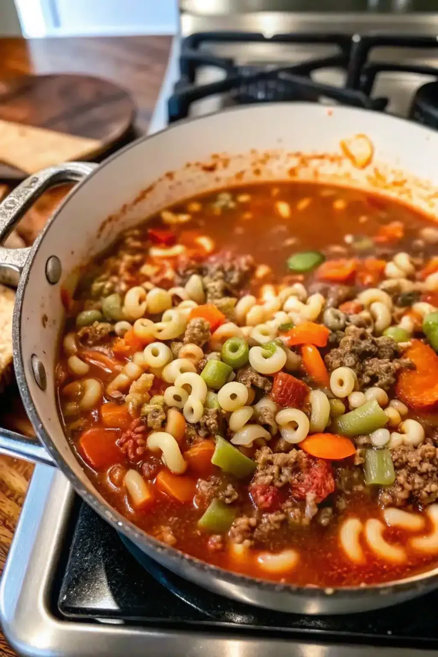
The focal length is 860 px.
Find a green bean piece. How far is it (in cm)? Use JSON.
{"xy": [360, 420], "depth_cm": 43.3}
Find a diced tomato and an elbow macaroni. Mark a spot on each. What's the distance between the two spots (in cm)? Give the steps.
Diced tomato: pixel (314, 481), depth ≈ 41.2 cm
Elbow macaroni: pixel (167, 450), depth ≈ 41.9 cm
Offset in the image plane ≈ 7.2 cm
Depth offset = 41.9 − 41.2 = 0.7 cm
Total distance = √(offset in the image plane² + depth offset²) = √(7.2² + 0.7²) = 7.2 cm
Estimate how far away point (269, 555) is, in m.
0.398
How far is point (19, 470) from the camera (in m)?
0.448
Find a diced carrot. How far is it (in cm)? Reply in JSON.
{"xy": [328, 446], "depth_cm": 42.5}
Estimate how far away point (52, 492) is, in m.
0.425
